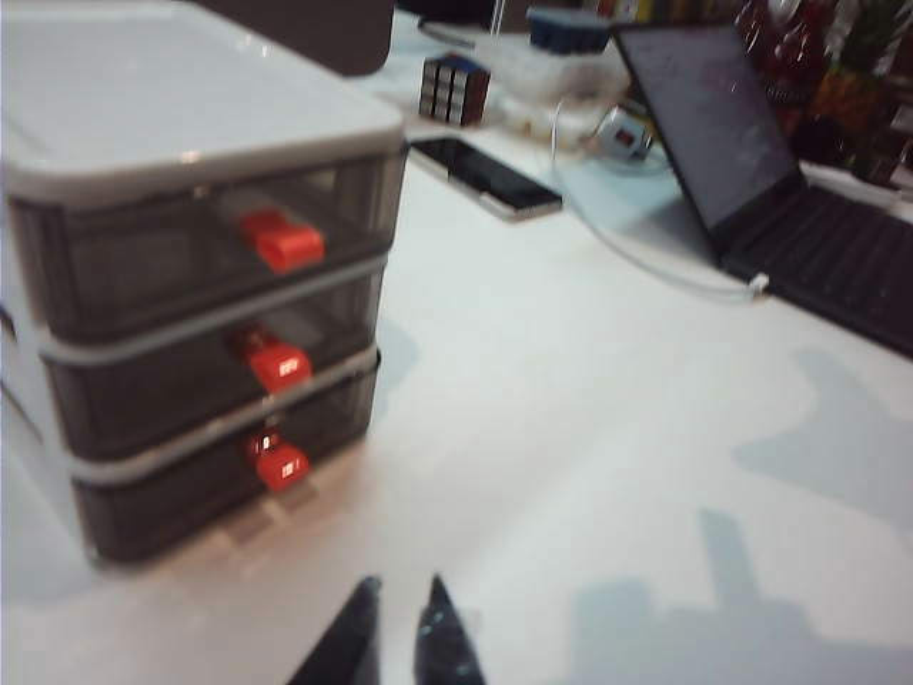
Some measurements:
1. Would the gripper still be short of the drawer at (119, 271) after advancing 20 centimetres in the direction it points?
nope
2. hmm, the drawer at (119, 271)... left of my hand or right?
left
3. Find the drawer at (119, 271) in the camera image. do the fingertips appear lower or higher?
lower
